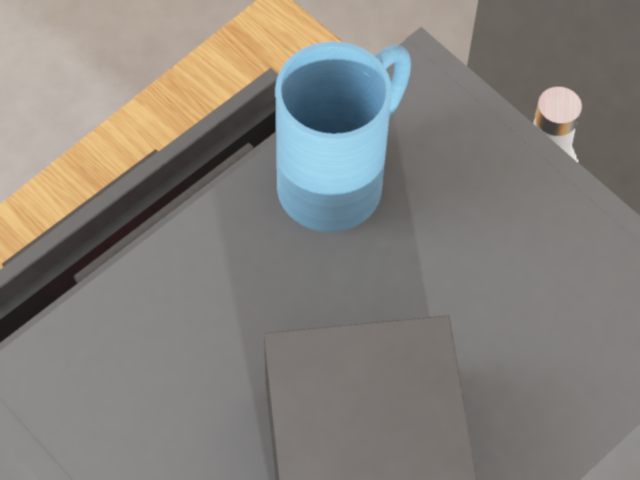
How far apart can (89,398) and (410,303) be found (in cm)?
19.7

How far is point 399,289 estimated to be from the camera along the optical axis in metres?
0.958

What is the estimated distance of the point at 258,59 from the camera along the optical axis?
1407 millimetres

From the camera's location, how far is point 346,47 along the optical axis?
910mm

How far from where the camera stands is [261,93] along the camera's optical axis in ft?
4.006

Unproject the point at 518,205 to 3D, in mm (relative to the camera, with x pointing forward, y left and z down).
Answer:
(987, -123, -21)

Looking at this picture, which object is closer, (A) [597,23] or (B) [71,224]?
(B) [71,224]

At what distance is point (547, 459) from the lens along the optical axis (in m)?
0.908

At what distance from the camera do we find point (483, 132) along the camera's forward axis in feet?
3.320

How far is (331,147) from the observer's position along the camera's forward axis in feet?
2.918

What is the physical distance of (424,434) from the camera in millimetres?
837

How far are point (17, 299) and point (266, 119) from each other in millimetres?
238

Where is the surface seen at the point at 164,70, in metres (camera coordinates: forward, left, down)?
(2.250, 0.219, -0.238)

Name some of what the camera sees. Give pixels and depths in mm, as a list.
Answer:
- mug (335, 103): 963 mm

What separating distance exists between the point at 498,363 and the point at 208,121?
0.365 metres

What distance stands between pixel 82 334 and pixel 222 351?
0.083 meters

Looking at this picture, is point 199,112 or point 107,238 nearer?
point 107,238
